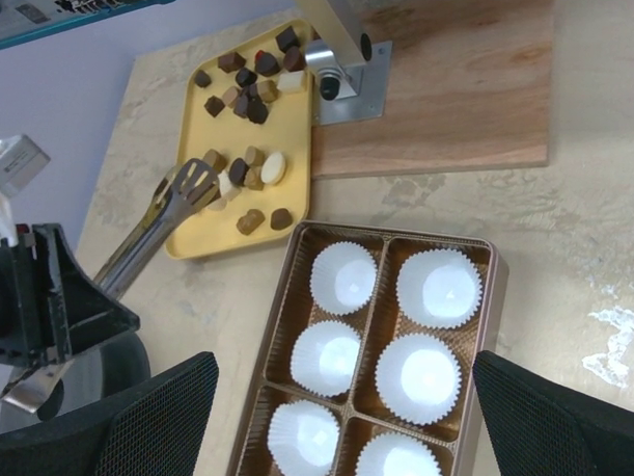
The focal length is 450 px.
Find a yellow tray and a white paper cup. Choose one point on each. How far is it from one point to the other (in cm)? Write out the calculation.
Yellow tray: pixel (208, 236), depth ≈ 56.3 cm
White paper cup: pixel (342, 270), depth ≈ 44.7 cm
Offset across the image ≈ 17.5 cm
Depth offset = 56.3 - 44.7 = 11.6 cm
Total distance = √(offset across the image² + depth offset²) = √(17.5² + 11.6²) = 21.0 cm
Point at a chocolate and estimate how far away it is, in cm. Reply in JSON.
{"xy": [229, 62], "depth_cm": 62.4}
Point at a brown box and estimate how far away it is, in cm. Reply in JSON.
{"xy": [376, 320], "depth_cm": 39.9}
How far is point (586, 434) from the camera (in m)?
0.078
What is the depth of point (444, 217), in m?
0.441
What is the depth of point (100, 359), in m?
0.516
